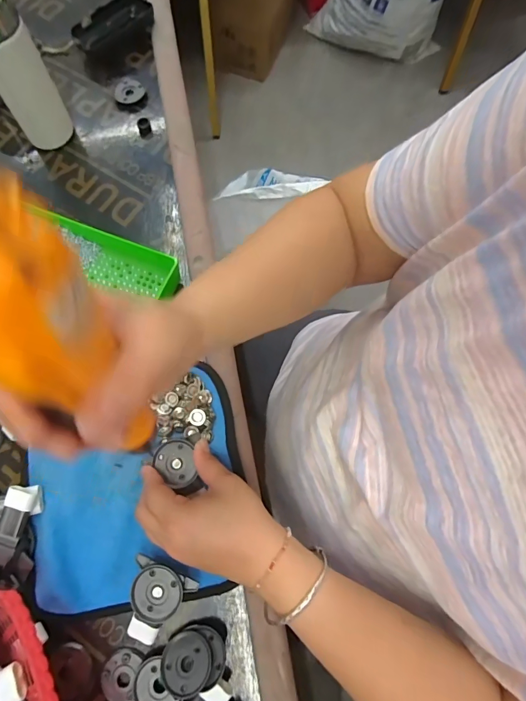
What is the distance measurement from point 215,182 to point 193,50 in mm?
423

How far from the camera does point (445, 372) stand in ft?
0.755

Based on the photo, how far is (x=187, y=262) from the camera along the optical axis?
1.339 ft

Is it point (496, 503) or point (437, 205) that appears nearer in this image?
point (496, 503)

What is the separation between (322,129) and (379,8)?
472mm

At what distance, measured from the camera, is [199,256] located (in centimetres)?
41.2

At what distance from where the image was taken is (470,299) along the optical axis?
22.2 cm

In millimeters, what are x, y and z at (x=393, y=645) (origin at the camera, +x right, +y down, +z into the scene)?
(88, 202, 250)

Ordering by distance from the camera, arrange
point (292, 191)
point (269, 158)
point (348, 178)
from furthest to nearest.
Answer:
point (269, 158), point (292, 191), point (348, 178)

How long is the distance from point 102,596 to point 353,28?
2.103 meters

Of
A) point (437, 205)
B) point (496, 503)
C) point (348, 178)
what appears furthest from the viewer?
point (348, 178)

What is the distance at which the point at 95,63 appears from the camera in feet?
1.631

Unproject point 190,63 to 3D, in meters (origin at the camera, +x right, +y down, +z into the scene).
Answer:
(-0.252, -0.956, 1.307)

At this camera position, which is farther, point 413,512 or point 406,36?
point 406,36

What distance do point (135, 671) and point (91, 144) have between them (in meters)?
0.563

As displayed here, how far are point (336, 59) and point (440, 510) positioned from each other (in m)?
2.010

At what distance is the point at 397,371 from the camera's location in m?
0.259

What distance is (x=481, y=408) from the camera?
217 mm

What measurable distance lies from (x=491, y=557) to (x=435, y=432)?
70mm

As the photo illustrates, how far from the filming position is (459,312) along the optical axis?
227mm

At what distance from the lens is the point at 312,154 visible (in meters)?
1.521

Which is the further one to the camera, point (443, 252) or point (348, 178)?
point (348, 178)

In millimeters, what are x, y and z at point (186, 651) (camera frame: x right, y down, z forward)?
(-64, 250, 289)
